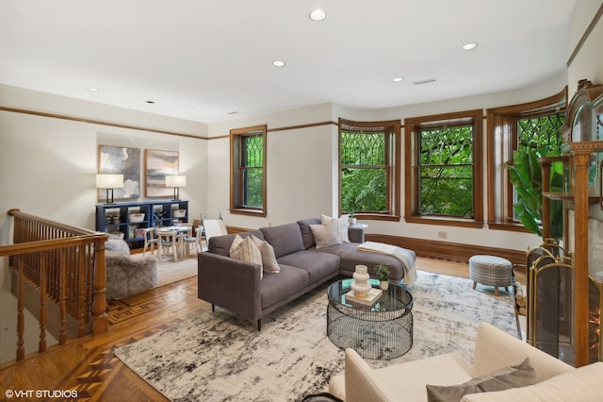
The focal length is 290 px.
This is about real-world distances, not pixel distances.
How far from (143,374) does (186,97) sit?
4.36m

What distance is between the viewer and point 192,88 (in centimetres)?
458

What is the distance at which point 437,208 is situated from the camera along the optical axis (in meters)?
5.37

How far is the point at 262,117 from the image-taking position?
623 cm

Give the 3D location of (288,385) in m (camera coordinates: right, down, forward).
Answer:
(-0.09, 1.25, 1.98)

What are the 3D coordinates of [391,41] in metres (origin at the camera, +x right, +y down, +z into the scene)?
(0.94, -1.68, 3.06)

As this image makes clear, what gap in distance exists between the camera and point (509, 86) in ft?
14.4

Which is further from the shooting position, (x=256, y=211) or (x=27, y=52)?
(x=256, y=211)

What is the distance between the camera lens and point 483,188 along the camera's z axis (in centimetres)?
481

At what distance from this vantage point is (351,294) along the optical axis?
2578 millimetres

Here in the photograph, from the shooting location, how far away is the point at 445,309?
317 cm

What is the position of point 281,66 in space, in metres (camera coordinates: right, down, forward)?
(-0.26, -1.71, 3.71)

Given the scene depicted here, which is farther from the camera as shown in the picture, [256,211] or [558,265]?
[256,211]

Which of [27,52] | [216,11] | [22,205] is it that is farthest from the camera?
[22,205]

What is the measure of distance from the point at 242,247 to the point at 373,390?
2.03 m

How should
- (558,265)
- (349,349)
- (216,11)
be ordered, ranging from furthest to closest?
1. (216,11)
2. (558,265)
3. (349,349)

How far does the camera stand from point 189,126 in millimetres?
6938

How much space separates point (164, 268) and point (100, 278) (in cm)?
199

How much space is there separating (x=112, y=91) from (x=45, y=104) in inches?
47.3

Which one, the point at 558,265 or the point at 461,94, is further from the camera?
the point at 461,94

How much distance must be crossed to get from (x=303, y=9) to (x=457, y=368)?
2.80 m

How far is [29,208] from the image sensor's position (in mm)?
4707

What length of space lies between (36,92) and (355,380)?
6.26 metres
